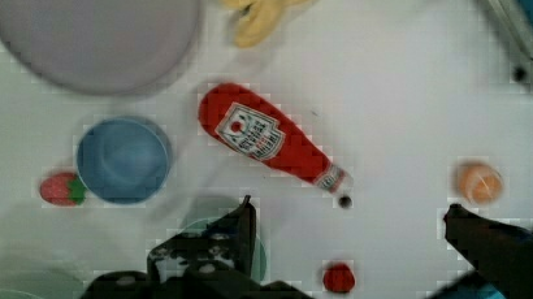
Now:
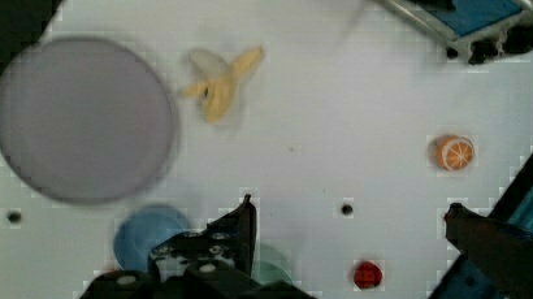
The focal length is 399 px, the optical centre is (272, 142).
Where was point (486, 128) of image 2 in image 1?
hidden
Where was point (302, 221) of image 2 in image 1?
hidden
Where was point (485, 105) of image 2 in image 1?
hidden
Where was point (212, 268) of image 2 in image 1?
on the gripper
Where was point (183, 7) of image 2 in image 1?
out of view
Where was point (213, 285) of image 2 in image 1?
on the gripper
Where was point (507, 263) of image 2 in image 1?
on the gripper
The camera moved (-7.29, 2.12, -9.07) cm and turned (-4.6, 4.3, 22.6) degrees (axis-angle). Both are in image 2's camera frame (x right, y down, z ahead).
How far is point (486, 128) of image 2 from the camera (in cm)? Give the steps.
Same point in image 1: hidden, so can't triangulate
Estimated depth ≈ 46.7 cm
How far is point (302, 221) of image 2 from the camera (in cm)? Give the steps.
Same point in image 1: hidden, so can't triangulate
Estimated depth ≈ 46.4 cm
